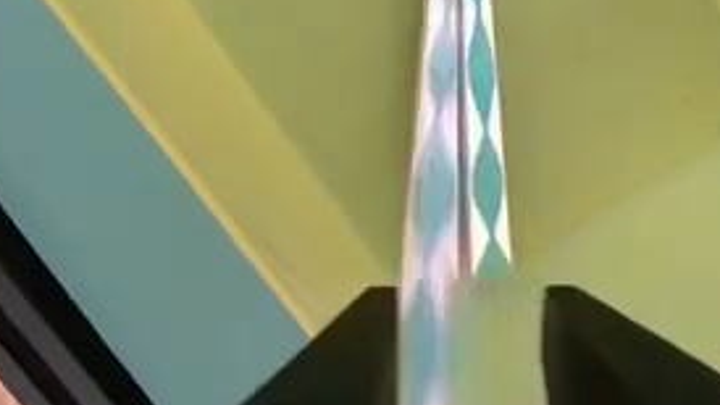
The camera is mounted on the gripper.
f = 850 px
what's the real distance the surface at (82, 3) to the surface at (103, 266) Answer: 0.092 m
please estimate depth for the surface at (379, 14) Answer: 0.208 m
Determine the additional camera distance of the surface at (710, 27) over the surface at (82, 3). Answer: 0.063 m
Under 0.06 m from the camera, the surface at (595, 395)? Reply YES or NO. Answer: NO
